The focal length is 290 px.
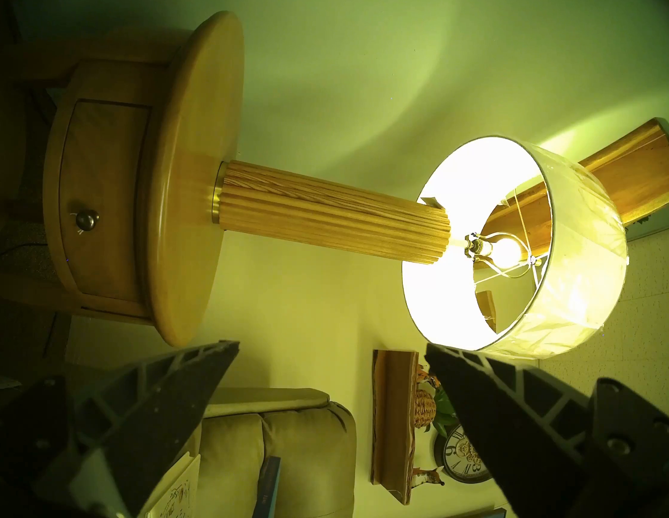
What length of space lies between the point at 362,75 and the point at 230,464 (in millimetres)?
917

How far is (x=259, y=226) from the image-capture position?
1.576 ft

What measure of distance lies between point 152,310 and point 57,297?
162 millimetres

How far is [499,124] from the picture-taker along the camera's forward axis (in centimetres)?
72.3

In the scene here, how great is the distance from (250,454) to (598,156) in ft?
4.067

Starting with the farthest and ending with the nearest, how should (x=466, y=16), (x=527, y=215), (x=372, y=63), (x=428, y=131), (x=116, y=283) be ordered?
(x=527, y=215)
(x=428, y=131)
(x=372, y=63)
(x=466, y=16)
(x=116, y=283)

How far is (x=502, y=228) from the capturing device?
43.69 inches

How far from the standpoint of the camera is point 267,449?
2.163 feet

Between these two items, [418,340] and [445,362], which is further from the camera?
[418,340]

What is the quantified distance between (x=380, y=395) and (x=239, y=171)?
118.5cm

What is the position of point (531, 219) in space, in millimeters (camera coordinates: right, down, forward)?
(708, -144, 993)

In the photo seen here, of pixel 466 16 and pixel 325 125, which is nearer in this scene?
pixel 466 16

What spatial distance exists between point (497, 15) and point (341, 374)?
131.0 cm

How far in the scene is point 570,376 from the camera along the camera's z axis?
57.92 inches

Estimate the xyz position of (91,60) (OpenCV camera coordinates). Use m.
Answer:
(-0.238, -0.197, 0.226)

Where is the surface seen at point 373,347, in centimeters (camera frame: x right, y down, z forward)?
(18.8, 42.1, 136.9)

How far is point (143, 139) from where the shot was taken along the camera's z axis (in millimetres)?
233

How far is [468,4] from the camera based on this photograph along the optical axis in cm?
44.2

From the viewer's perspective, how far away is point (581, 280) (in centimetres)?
41.9

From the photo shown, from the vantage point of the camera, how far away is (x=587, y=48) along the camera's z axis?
0.454 m

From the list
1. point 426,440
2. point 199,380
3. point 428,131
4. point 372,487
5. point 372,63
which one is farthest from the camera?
point 426,440

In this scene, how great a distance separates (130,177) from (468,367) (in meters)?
0.287

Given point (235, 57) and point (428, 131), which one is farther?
point (428, 131)
